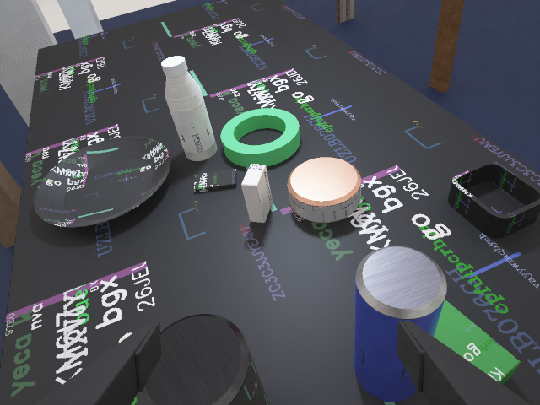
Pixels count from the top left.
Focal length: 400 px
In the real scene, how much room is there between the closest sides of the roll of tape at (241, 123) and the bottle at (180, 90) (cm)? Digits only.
1.1
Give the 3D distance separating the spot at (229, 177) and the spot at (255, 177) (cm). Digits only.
9.8
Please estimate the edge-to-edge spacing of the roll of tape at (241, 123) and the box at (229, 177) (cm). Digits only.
1.4
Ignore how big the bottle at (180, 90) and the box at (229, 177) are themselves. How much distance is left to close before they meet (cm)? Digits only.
3.8
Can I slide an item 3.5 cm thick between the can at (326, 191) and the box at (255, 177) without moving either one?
No.
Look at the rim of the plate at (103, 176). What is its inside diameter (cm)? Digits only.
18.3
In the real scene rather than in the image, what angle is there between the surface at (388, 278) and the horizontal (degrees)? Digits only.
0
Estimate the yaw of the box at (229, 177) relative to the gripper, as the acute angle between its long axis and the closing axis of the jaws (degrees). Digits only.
4
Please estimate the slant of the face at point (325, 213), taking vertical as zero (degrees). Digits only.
0
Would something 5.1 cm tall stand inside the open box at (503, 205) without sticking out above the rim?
No.
